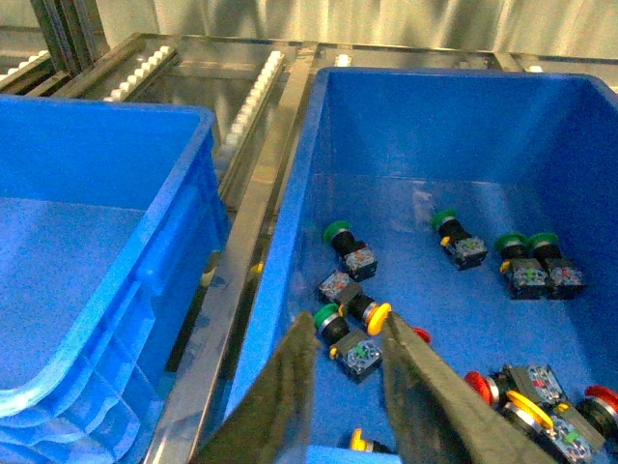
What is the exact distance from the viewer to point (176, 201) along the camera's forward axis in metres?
0.34

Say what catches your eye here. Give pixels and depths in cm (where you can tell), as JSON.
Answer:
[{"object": "yellow button", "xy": [378, 314]}, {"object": "green button", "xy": [330, 320], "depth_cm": 38.6}]

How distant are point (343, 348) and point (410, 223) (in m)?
0.23

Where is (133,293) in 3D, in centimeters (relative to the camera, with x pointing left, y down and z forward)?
(12.9, 4.0, 28.2)

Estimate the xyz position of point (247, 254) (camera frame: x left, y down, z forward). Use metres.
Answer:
(0.068, 0.018, 0.430)

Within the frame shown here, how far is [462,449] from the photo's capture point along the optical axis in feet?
0.20

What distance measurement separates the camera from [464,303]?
433 millimetres

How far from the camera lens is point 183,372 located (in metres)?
0.33

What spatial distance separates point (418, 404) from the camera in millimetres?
74

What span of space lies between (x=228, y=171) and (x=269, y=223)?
0.485ft

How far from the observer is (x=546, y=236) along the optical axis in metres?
0.46

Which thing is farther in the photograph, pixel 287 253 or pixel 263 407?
pixel 287 253

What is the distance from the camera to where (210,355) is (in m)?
0.34

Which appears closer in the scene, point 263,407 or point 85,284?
point 263,407

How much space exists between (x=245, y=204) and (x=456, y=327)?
289 millimetres

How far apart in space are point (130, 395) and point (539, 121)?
575mm

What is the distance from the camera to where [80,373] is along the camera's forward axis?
23.1cm

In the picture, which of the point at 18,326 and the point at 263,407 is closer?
the point at 263,407
